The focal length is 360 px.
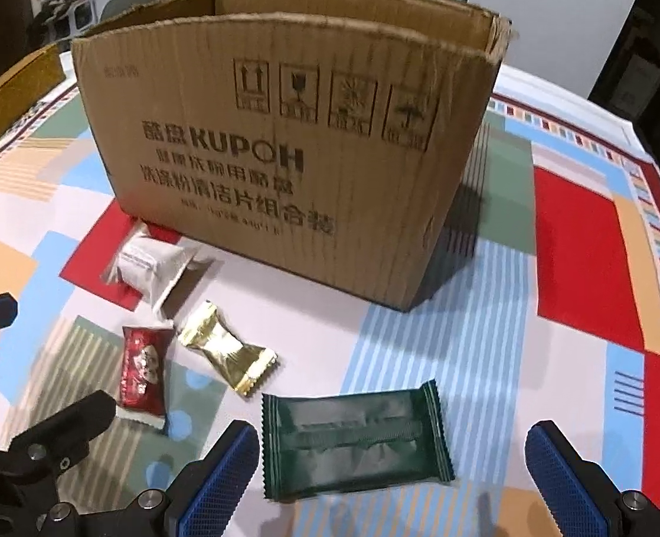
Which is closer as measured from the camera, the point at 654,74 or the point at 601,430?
the point at 601,430

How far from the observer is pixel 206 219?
0.709ft

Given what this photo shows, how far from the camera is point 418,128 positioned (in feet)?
0.388

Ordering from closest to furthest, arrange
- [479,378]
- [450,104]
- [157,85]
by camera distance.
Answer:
[450,104]
[157,85]
[479,378]

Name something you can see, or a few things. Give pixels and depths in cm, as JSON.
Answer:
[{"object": "green packet", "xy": [358, 444], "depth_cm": 16.0}]

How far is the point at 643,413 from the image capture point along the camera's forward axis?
16.4cm

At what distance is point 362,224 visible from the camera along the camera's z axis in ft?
0.543

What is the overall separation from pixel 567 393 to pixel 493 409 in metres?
0.055

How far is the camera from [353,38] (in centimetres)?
10.2

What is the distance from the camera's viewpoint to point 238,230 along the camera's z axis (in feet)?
0.691

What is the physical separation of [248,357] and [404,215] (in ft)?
0.360

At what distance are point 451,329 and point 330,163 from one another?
0.124 m

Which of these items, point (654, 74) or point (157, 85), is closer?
point (157, 85)

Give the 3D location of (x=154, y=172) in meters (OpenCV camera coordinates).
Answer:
(-0.108, -0.061, 0.199)

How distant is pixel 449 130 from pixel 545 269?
17.5cm

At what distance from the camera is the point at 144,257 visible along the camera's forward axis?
0.207 meters

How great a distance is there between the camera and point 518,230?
10.15 inches

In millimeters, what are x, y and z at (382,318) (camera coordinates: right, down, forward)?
(31, 29, 211)
